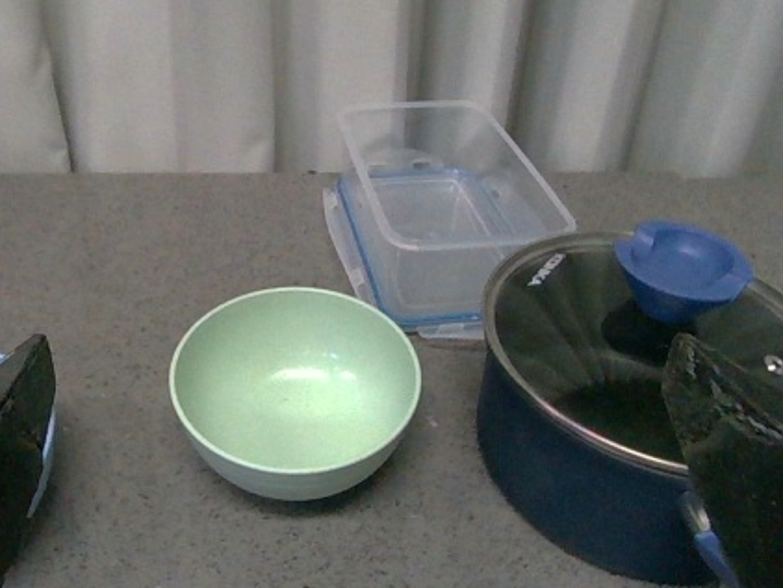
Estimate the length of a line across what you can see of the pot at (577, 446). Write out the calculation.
Real span ≈ 16.5 cm
Opposite edges: (531, 524), (746, 261)
Span in pixels = √((746 - 531)² + (524 - 261)²) = 340 px
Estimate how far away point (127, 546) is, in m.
0.368
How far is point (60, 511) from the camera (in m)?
0.385
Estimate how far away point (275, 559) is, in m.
0.362
